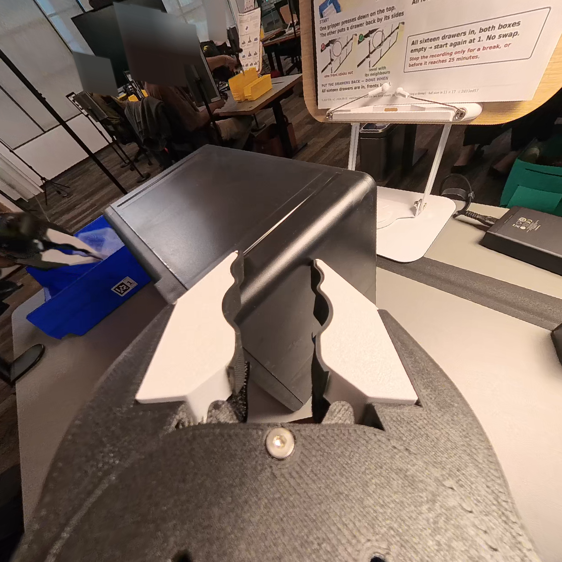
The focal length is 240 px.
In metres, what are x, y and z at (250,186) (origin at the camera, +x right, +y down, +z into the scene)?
(-0.026, -0.083, 0.207)

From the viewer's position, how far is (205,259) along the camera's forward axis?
16.1 centimetres

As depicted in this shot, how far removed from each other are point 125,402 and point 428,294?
14.17 inches

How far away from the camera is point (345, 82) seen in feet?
1.179

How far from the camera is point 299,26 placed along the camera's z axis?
354.5 centimetres

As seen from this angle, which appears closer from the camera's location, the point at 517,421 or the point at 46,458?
the point at 517,421

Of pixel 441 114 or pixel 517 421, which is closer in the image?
pixel 517 421

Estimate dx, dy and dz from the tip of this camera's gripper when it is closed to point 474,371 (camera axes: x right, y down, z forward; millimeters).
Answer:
(213, 113, 105)

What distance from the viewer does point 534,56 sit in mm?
226

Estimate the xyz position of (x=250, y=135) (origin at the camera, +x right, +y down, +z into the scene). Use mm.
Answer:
(-377, -1776, 2876)

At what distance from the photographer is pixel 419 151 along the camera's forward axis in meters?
1.961

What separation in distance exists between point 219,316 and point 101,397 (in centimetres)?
4.0

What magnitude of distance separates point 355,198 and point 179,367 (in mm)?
148

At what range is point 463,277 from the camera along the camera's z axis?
324mm

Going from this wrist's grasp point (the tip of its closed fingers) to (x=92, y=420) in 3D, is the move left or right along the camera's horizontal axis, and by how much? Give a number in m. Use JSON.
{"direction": "left", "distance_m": 0.044}

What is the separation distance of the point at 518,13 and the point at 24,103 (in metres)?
7.834

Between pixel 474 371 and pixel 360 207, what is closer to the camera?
pixel 360 207

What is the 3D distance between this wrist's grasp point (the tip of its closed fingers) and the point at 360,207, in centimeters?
7.1

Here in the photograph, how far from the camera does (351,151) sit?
434mm

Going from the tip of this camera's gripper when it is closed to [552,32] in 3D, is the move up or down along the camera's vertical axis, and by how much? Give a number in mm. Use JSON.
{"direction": "up", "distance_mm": 209}

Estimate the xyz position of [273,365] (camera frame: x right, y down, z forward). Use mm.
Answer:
(-6, 64, 180)

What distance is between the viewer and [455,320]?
0.966 feet

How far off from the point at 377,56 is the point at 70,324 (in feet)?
2.212

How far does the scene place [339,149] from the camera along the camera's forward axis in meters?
2.444

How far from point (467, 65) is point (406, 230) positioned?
0.206m

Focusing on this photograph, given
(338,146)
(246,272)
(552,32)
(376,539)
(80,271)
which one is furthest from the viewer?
(338,146)

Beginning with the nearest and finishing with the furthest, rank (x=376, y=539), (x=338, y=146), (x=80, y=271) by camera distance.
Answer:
1. (x=376, y=539)
2. (x=80, y=271)
3. (x=338, y=146)
